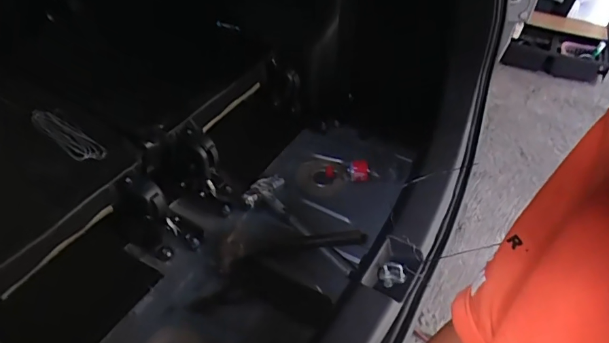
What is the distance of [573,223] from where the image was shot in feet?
0.774

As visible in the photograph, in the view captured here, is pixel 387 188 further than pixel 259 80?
No

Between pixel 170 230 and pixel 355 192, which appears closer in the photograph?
pixel 170 230

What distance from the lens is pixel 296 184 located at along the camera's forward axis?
3.751ft

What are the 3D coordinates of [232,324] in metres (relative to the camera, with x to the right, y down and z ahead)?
(-0.140, 0.296, 0.868)

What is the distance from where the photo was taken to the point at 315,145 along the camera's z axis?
1.264 meters

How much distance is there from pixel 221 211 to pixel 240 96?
0.385 m

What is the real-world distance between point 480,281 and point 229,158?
49.16 inches

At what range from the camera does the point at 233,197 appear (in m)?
1.097

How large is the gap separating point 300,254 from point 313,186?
0.243 metres

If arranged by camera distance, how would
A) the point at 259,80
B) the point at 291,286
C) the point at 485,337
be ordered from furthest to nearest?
the point at 259,80 > the point at 291,286 > the point at 485,337

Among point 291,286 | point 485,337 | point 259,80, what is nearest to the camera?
point 485,337

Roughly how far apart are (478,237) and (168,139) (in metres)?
1.338

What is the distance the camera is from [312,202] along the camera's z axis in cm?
110.6

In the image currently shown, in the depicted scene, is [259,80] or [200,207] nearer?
[200,207]

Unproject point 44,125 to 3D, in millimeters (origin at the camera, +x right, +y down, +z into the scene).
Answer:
(-537, -95, 925)

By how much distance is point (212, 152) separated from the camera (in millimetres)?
1020

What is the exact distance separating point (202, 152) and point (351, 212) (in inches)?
15.03

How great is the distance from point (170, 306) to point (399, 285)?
448mm

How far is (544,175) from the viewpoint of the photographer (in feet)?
6.467

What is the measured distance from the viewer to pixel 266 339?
852 millimetres

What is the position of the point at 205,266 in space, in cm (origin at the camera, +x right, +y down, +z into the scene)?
(-21.2, 20.3, 96.1)

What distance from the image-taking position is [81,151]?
90.6 cm
